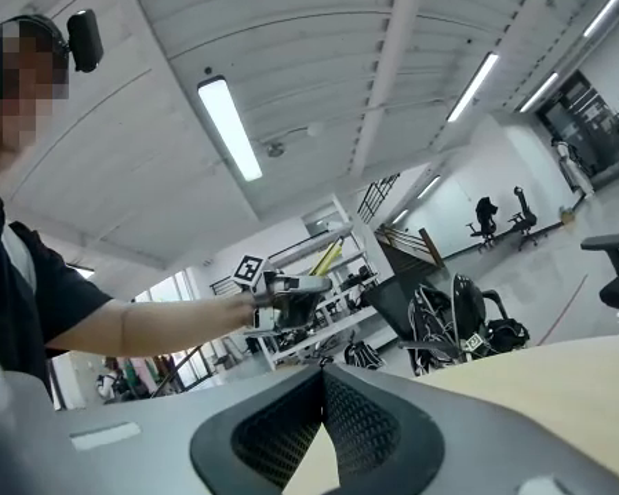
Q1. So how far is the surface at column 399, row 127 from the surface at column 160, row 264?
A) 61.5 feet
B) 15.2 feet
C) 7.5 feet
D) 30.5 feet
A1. B) 15.2 feet

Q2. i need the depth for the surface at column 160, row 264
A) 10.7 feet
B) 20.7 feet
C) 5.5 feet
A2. A) 10.7 feet

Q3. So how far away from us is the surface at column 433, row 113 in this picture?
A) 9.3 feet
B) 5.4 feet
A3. A) 9.3 feet

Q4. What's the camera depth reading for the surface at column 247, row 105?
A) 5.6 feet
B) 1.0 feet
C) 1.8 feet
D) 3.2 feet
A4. A) 5.6 feet

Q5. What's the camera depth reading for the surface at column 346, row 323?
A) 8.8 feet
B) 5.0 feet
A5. A) 8.8 feet

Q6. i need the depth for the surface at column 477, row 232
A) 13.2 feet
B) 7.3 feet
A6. A) 13.2 feet

